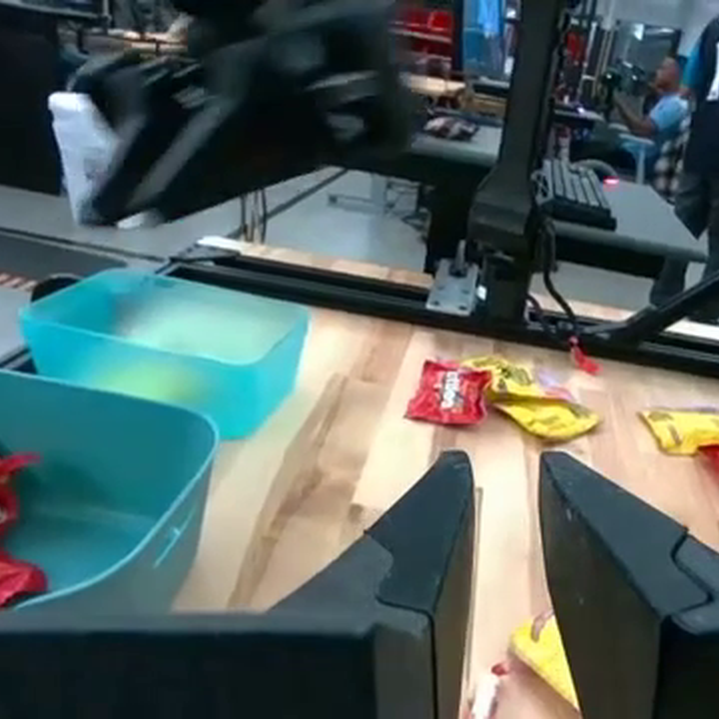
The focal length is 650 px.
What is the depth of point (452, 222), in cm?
100.4
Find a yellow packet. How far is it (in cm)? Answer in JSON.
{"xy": [698, 428], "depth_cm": 57.8}
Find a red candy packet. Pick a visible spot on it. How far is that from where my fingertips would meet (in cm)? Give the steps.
Where the fingertips would meet: at (509, 478), depth ≈ 11.0 cm
Red candy packet: at (446, 402), depth ≈ 54.8 cm
Ahead = object depth - fingertip depth = 54.8 - 11.0 = 43.8 cm
Right of the fingertips ≈ -1.2 cm
Down from the fingertips ≈ 1.2 cm
Total distance = √(ahead² + right² + down²) = √(43.8² + (-1.2)² + 1.2²) = 43.8 cm
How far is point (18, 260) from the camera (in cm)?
286.8
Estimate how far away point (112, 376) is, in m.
0.464
